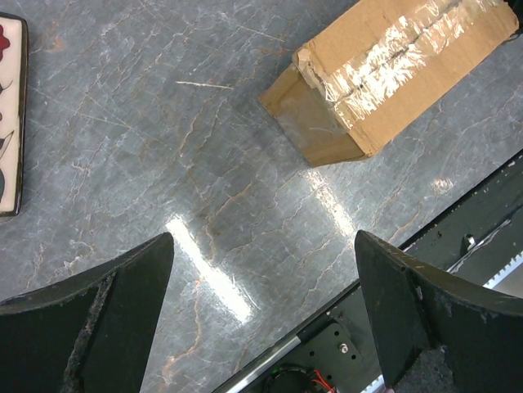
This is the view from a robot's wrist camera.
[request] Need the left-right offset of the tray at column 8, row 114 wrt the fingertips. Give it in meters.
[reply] 0.27 m to the left
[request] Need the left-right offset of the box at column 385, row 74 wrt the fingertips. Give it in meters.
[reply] 0.11 m to the right
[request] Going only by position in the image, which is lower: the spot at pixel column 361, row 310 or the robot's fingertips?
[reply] the spot at pixel column 361, row 310
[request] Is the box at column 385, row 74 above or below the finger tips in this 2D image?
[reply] above
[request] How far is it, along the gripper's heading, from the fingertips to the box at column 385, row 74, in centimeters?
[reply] 18 cm
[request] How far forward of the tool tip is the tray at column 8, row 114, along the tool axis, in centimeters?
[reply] 20 cm
